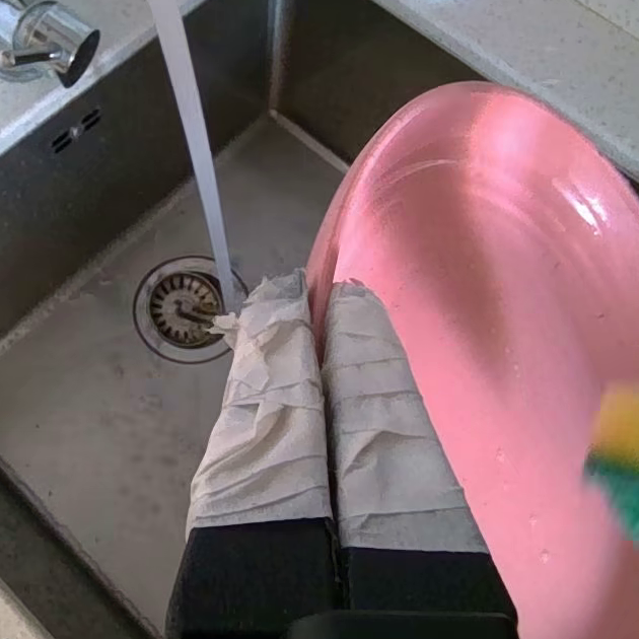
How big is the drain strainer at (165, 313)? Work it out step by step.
Physical size ≈ 8.5 cm
Endpoints: (134, 318), (223, 305)
Size in the image = sqrt((223 - 134)^2 + (318 - 305)^2) = 90 px
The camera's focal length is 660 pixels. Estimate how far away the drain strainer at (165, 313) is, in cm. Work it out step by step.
Distance = focal length * physical size / size in the image = 660 * 8.5 / 90 = 62.3 cm
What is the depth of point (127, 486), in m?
0.55
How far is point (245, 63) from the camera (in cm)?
61.8
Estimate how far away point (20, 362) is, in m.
0.59
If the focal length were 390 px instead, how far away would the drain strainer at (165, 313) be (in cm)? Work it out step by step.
Distance = focal length * physical size / size in the image = 390 * 8.5 / 90 = 36.8 cm
